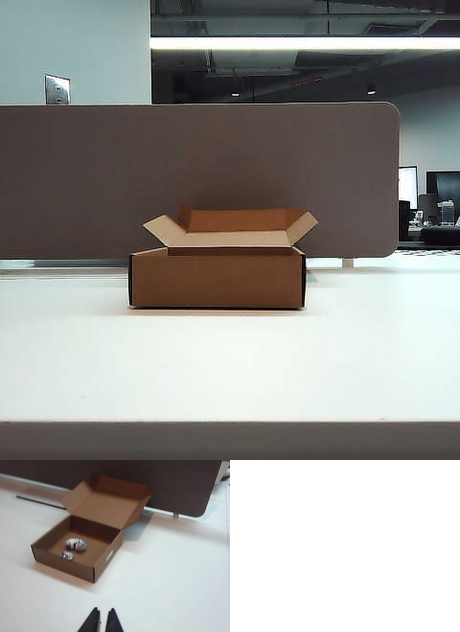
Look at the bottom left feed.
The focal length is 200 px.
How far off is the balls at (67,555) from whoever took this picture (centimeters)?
61.0 cm
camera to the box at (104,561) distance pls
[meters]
0.587 m
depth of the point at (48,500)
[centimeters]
89.7 cm
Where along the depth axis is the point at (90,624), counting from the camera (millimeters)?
86 mm
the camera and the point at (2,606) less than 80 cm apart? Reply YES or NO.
YES
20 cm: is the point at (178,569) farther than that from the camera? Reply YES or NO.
YES
